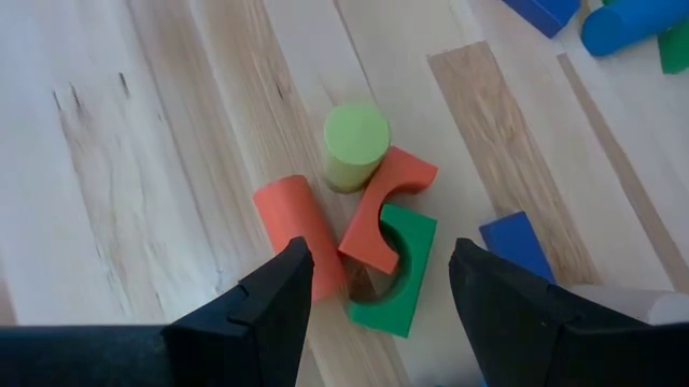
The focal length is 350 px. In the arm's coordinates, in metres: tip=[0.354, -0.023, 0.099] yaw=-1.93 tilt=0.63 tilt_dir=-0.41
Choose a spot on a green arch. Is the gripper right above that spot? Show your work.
Green arch: at (401, 273)
Spot straight below the gripper: (361, 274)
Error right in the image ≈ 0.020 m
Error up in the image ≈ -0.001 m
Image right, in the arm's axes = (cos(yaw), sin(yaw)) = (cos(-1.93), sin(-1.93)) = (-0.352, -0.936)
Image up, in the arm's axes = (-sin(yaw), cos(yaw)) = (0.936, -0.352)
Move = error right · image right + error up · image up = 0.020 · (-0.352, -0.936) + (-0.001) · (0.936, -0.352) = (-0.008, -0.018) m
Goal = tip + move = (0.354, -0.023) + (-0.008, -0.018) = (0.346, -0.041) m
Distance to move = √((-0.008)² + (-0.018)²) = 0.01970 m
Lined up (within 0.02 m)? 0.01970 < 0.02, so yes
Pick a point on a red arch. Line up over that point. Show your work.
Red arch: at (375, 209)
Spot straight below the gripper: (361, 274)
Error right in the image ≈ 0.006 m
Error up in the image ≈ 0.030 m
Image right, in the arm's axes = (cos(yaw), sin(yaw)) = (cos(-1.93), sin(-1.93)) = (-0.352, -0.936)
Image up, in the arm's axes = (-sin(yaw), cos(yaw)) = (0.936, -0.352)
Move = error right · image right + error up · image up = 0.006 · (-0.352, -0.936) + 0.030 · (0.936, -0.352) = (0.026, -0.016) m
Goal = tip + move = (0.354, -0.023) + (0.026, -0.016) = (0.380, -0.039) m
Distance to move = √(0.026² + (-0.016)²) = 0.031 m
Lined up already (within 0.02 m)? 0.031 ≥ 0.02, so no
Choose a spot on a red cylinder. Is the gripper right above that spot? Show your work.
Red cylinder: at (292, 224)
Spot straight below the gripper: (361, 274)
Error right in the image ≈ -0.035 m
Error up in the image ≈ 0.022 m
Image right, in the arm's axes = (cos(yaw), sin(yaw)) = (cos(-1.93), sin(-1.93)) = (-0.352, -0.936)
Image up, in the arm's axes = (-sin(yaw), cos(yaw)) = (0.936, -0.352)
Move = error right · image right + error up · image up = -0.035 · (-0.352, -0.936) + 0.022 · (0.936, -0.352) = (0.033, 0.025) m
Goal = tip + move = (0.354, -0.023) + (0.033, 0.025) = (0.387, 0.002) m
Distance to move = √(0.033² + 0.025²) = 0.041 m
Lined up (within 0.02 m)? 0.041 ≥ 0.02, so no
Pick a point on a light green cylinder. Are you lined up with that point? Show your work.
Light green cylinder: at (355, 140)
Spot straight below the gripper: (361, 274)
Error right in the image ≈ -0.006 m
Error up in the image ≈ 0.052 m
Image right, in the arm's axes = (cos(yaw), sin(yaw)) = (cos(-1.93), sin(-1.93)) = (-0.352, -0.936)
Image up, in the arm's axes = (-sin(yaw), cos(yaw)) = (0.936, -0.352)
Move = error right · image right + error up · image up = -0.006 · (-0.352, -0.936) + 0.052 · (0.936, -0.352) = (0.051, -0.013) m
Goal = tip + move = (0.354, -0.023) + (0.051, -0.013) = (0.405, -0.036) m
Distance to move = √(0.051² + (-0.013)²) = 0.053 m
Lined up (within 0.02 m)? 0.053 ≥ 0.02, so no
